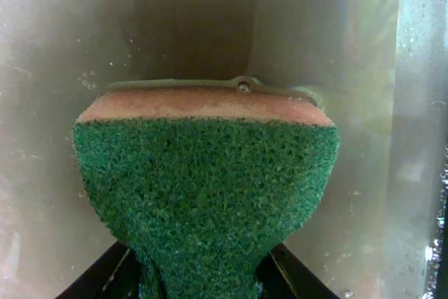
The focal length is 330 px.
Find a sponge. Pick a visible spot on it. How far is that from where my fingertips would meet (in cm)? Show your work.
Where the fingertips would meet: pixel (197, 248), depth ≈ 9.5 cm
Sponge: pixel (206, 159), depth ≈ 6.7 cm
Ahead = object depth − fingertip depth = 6.7 − 9.5 = -2.8 cm
Right of the fingertips ≈ 0.2 cm
Down from the fingertips ≈ -2.8 cm
Straight-line distance = √(ahead² + right² + down²) = √((-2.8)² + 0.2² + (-2.8)²) = 4.0 cm
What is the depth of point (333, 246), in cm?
10.6
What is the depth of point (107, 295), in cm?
6.3
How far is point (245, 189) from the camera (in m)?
0.069
